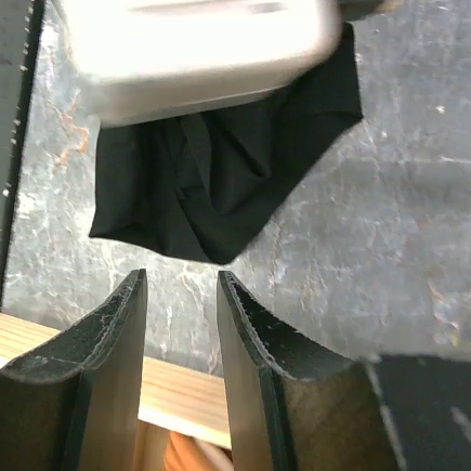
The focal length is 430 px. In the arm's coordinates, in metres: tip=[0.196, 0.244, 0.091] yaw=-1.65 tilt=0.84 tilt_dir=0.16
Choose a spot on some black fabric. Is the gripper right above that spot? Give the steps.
Black fabric: pixel (191, 185)
Where the gripper would land: (221, 254)
Error right in the image ~ -0.015 m
Error up in the image ~ 0.036 m
Image right, in the arm's axes = (cos(yaw), sin(yaw)) = (cos(-1.65), sin(-1.65)) = (-0.079, -0.997)
Image up, in the arm's axes = (-sin(yaw), cos(yaw)) = (0.997, -0.079)
Move = error right * image right + error up * image up = -0.015 * (-0.079, -0.997) + 0.036 * (0.997, -0.079) = (0.037, 0.012) m
New position = tip + move = (0.196, 0.244) + (0.037, 0.012) = (0.233, 0.256) m
Length of the move = sqrt(0.037**2 + 0.012**2) = 0.039 m
Lined up (within 0.02 m)? 0.039 >= 0.02, so no
